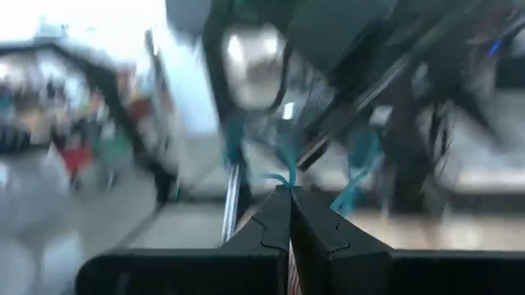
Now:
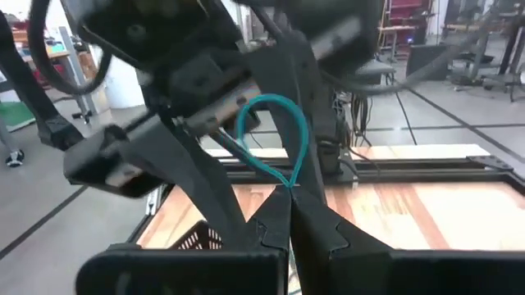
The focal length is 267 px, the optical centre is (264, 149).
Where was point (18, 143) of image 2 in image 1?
[112, 170]
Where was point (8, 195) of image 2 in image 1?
[104, 215]
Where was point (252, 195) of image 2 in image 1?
hidden
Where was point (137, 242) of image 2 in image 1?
hidden
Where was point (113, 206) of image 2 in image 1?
[185, 228]
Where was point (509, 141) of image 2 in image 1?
out of view
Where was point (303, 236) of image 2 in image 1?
on the gripper
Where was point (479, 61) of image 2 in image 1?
out of view
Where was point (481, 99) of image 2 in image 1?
out of view
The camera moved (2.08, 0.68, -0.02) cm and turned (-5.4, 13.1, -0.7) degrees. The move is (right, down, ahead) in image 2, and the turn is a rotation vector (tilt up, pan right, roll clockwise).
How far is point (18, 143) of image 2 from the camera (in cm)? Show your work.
Match in image 1: (112, 170)
Lens distortion: small
With the camera's turn undone = (112, 170) rotated by (5.4, -13.1, 0.7) degrees = (18, 144)
Disparity in y = 144 − 143 = 1 px, too small to triangulate
Estimated depth ≈ 300.8 cm
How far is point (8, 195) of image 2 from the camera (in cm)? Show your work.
Match in image 1: (104, 215)
Lens distortion: small
With the camera's turn undone = (104, 215) rotated by (5.4, -13.1, 0.7) degrees = (10, 196)
Disparity in x = 10 − 8 = 2 px, too small to triangulate
Estimated depth ≈ 209.5 cm
